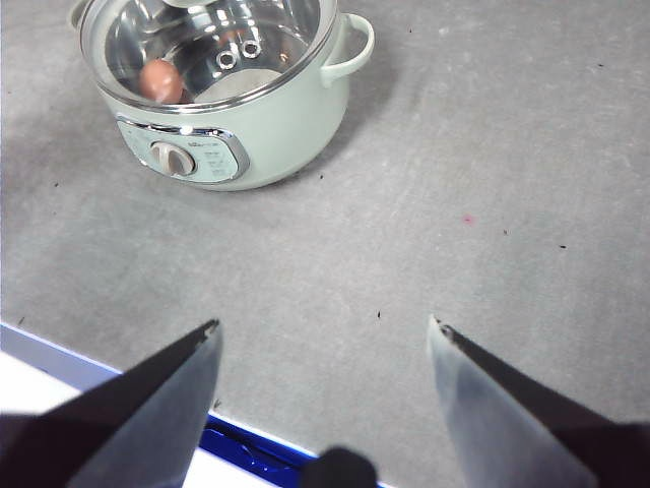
The photo places the egg at [161, 80] at a depth of 45.3 cm.
The scene depth at the spot at [62, 266] is 46.7 cm.
In this image, the depth of the pot at [253, 131] is roughly 39.6 cm.
The range from the camera to the spot at [601, 439] is 6.6 cm.
Looking through the camera, the spot at [434, 381] is about 39.0 cm away.
